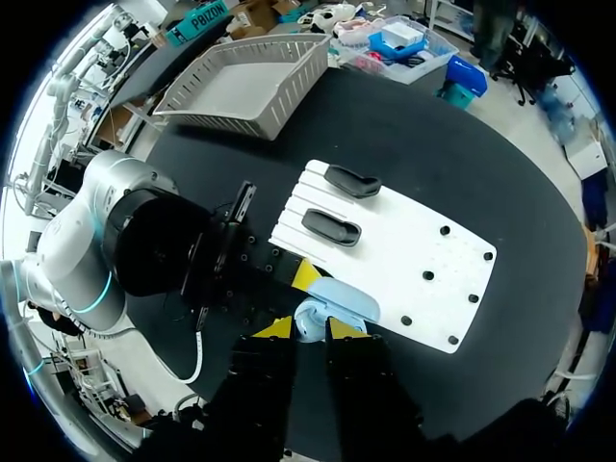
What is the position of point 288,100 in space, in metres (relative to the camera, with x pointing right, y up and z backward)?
(-0.037, 0.219, -0.258)

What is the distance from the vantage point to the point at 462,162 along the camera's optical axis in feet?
0.75

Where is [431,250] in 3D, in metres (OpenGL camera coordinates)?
(0.148, -0.011, -0.221)

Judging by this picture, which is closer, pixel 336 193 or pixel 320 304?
pixel 320 304

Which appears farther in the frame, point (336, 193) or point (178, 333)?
point (178, 333)

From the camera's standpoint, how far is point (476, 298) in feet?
0.63

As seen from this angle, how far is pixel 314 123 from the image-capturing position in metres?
0.28

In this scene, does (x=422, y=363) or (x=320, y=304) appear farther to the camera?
(x=422, y=363)

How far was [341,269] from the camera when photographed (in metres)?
0.24

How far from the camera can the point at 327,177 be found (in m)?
0.23

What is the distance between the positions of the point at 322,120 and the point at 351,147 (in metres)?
0.07

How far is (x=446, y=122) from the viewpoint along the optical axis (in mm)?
239

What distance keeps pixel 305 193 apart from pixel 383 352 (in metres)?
0.22

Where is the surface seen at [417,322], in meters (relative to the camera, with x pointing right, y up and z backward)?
(0.131, -0.101, -0.215)

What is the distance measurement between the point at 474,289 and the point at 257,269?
26.7cm

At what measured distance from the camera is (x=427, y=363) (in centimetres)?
20.9

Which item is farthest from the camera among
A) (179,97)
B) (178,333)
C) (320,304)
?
(179,97)

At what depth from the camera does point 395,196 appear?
23.7cm

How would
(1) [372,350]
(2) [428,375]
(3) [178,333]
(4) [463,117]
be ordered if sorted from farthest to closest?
1. (3) [178,333]
2. (4) [463,117]
3. (2) [428,375]
4. (1) [372,350]

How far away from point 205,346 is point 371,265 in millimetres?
294

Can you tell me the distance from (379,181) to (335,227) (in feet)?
0.24

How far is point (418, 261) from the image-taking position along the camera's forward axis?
22.3 centimetres

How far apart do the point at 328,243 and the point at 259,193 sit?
0.12 m
